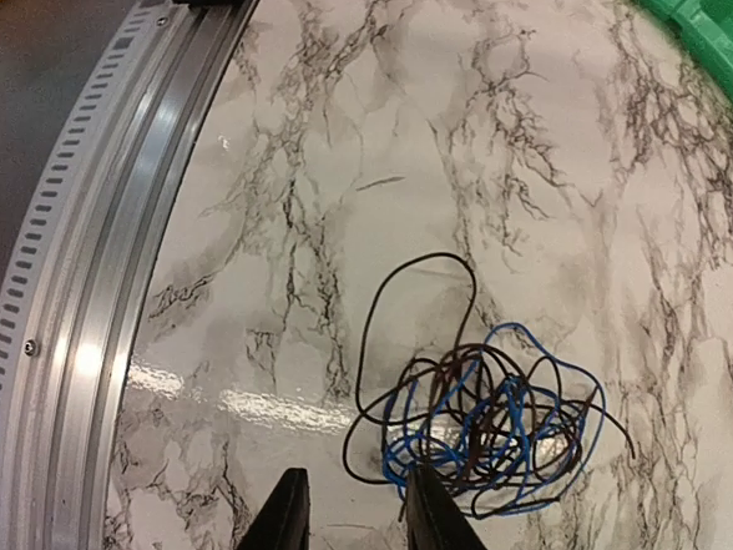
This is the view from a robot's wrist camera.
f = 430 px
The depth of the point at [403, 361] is 21.4 cm.
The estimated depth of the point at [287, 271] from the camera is 22.8 cm.
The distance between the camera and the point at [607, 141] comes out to 25.6 cm.
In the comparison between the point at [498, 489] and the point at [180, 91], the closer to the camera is the point at [498, 489].
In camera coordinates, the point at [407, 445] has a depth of 20.1 cm.
